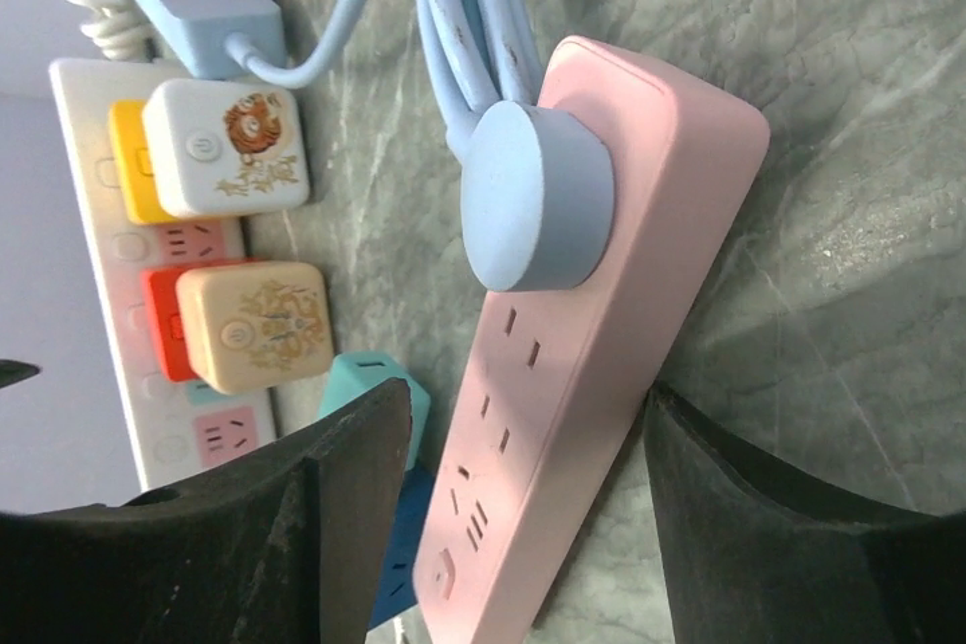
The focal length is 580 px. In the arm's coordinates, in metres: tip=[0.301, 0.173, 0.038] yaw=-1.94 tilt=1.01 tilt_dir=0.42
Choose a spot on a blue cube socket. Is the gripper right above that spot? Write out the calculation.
Blue cube socket: pixel (360, 369)
Spot straight below the gripper: (524, 392)
Gap right in the image ≈ -0.099 m
Gap up in the image ≈ -0.018 m (as if seen from straight overhead; perspective puts the point's pixel above the landing spot)
Image right, in the arm's axes = (cos(yaw), sin(yaw)) = (cos(-1.94), sin(-1.94)) = (-0.361, -0.933)
Image up, in the arm's axes = (-sin(yaw), cos(yaw)) = (0.933, -0.361)
Move = gap right × image right + gap up × image up = -0.099 × (-0.361, -0.933) + (-0.018) × (0.933, -0.361) = (0.019, 0.099) m
New position = tip + move = (0.301, 0.173) + (0.019, 0.099) = (0.320, 0.272) m
Distance to move = √(0.019² + 0.099²) = 0.101 m
Lined up (within 0.02 m)? 0.101 ≥ 0.02, so no
